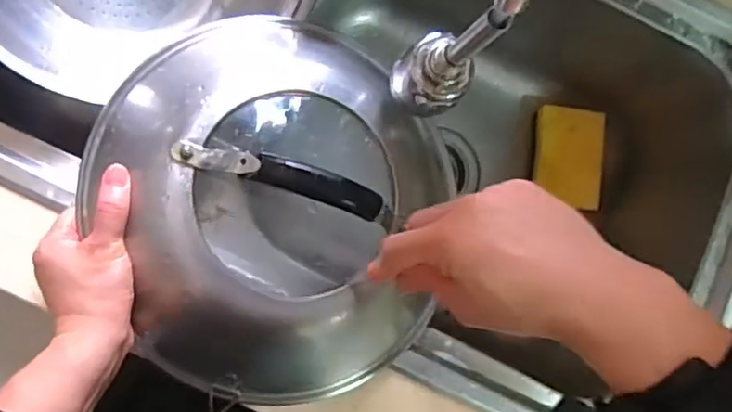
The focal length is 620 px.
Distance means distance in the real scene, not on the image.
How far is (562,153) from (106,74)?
1.653 feet

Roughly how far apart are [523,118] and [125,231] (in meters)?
0.51

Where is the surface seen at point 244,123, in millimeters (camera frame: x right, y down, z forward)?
(-87, -58, 431)

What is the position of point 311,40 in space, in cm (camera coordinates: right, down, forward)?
(-4.9, -14.3, 52.8)

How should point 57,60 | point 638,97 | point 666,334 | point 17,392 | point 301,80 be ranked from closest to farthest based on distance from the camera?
point 666,334
point 17,392
point 57,60
point 301,80
point 638,97

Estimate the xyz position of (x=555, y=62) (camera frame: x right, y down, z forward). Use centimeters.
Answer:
(21.2, -16.5, 73.5)

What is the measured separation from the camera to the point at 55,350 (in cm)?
37.4

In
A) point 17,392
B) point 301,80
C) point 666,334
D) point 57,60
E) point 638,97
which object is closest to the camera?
point 666,334

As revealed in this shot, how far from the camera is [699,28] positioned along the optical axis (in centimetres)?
59.6

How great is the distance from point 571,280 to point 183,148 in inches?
9.82

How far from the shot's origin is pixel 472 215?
0.35 meters

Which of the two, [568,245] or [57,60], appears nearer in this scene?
[568,245]

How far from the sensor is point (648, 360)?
12.19 inches

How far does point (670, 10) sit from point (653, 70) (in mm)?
100

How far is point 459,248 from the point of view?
344 millimetres

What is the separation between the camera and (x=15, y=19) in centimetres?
46.0

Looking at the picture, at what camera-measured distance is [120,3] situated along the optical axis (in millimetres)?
531

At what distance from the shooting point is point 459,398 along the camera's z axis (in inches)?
20.52

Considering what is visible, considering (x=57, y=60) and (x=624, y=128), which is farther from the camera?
(x=624, y=128)

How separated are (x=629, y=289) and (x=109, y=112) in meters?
0.36

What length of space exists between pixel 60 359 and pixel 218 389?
121 millimetres

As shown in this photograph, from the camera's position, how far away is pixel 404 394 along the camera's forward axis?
51.6 cm

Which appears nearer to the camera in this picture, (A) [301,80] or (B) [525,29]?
(A) [301,80]
